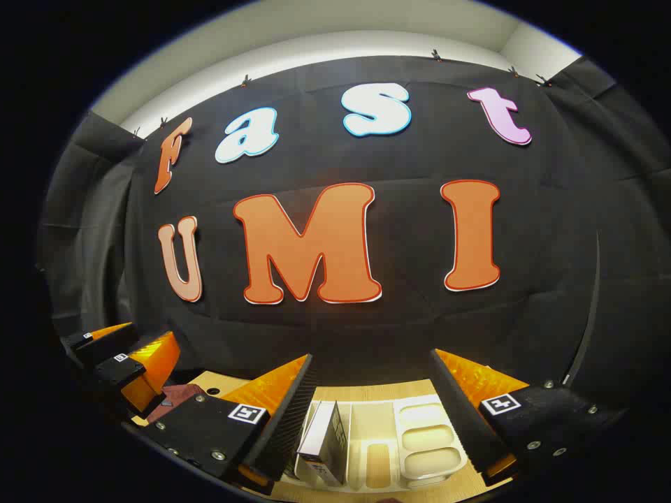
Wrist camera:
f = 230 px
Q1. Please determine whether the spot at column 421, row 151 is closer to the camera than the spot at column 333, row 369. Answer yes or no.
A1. Yes.

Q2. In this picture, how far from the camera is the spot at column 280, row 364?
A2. Relative to the camera, the spot at column 280, row 364 sits at a depth of 59.4cm.

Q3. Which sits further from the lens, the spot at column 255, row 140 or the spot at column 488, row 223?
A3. Between the spot at column 488, row 223 and the spot at column 255, row 140, the object deeper in the scene is the spot at column 255, row 140.

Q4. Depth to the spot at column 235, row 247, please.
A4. The spot at column 235, row 247 is at a depth of 54.8cm.

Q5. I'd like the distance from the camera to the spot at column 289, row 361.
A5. The estimated depth of the spot at column 289, row 361 from the camera is 58.7cm.

